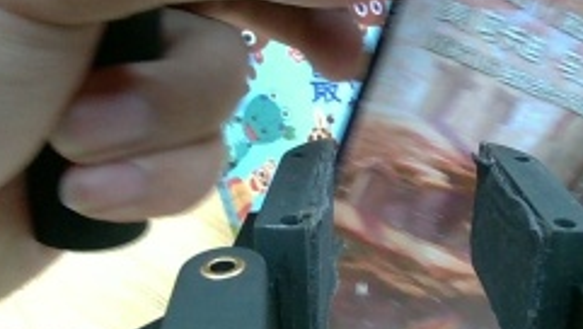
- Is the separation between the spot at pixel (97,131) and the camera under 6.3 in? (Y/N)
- Y.
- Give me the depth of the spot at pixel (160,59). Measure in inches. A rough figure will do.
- ~4 in.
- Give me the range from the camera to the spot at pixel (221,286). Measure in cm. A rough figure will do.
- ~8 cm.
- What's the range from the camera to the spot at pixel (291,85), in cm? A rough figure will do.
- ~35 cm.
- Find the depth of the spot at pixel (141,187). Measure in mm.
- ~95 mm.
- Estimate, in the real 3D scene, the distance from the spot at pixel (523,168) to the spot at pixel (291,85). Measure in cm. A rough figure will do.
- ~26 cm.
